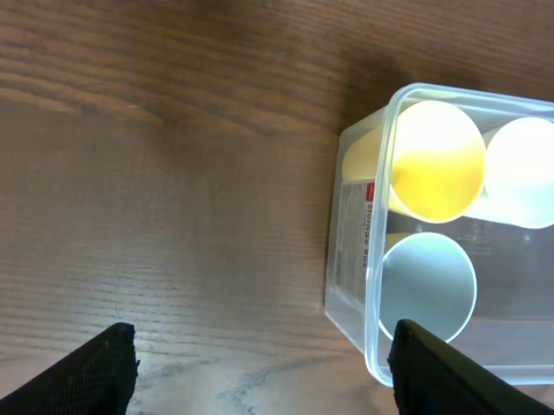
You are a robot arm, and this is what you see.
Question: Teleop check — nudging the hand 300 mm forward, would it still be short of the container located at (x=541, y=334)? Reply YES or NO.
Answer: NO

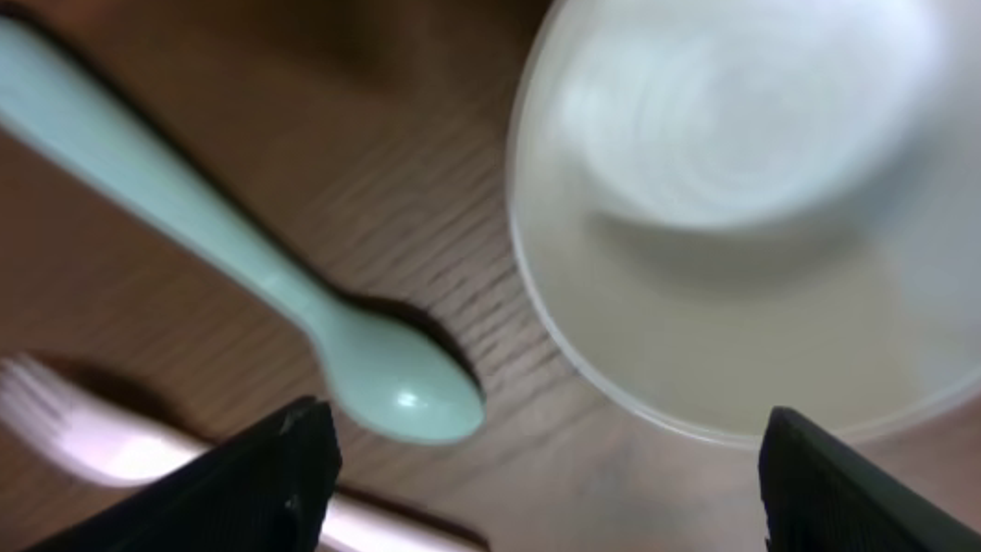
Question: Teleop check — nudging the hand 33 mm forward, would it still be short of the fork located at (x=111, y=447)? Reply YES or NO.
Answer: YES

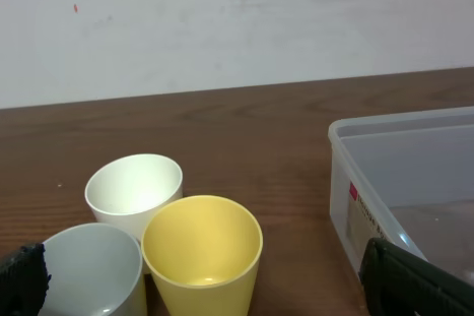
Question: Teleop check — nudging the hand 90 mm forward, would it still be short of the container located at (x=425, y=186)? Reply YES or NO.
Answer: YES

